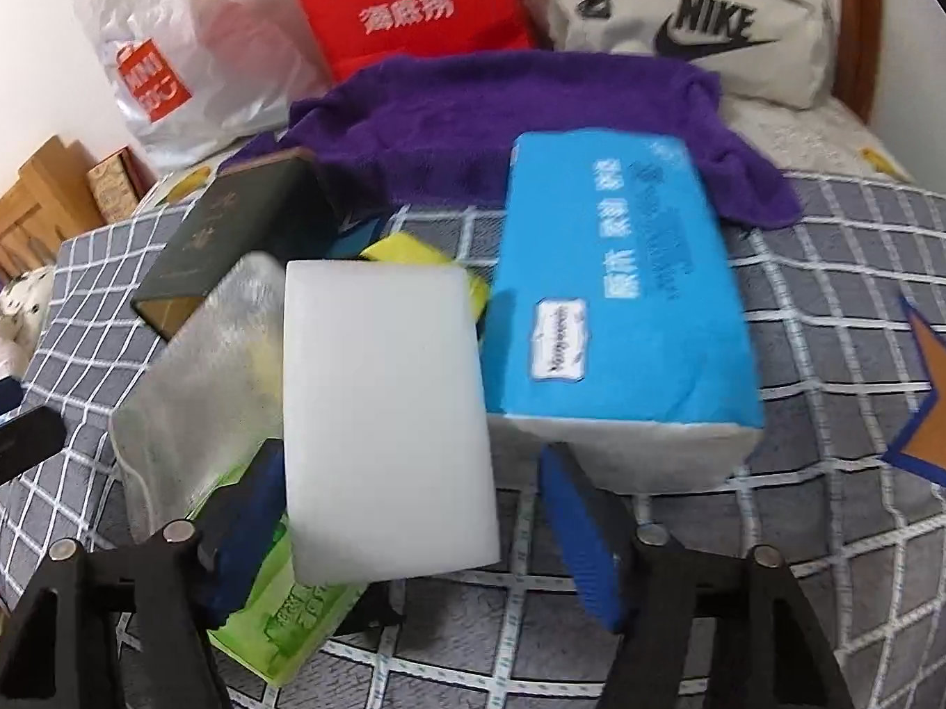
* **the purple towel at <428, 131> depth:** 32.6 cm
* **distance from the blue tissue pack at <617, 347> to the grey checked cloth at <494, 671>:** 11.4 cm
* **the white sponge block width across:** 5.0 cm
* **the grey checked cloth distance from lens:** 11.0 cm
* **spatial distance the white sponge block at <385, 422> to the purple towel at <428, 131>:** 29.5 cm
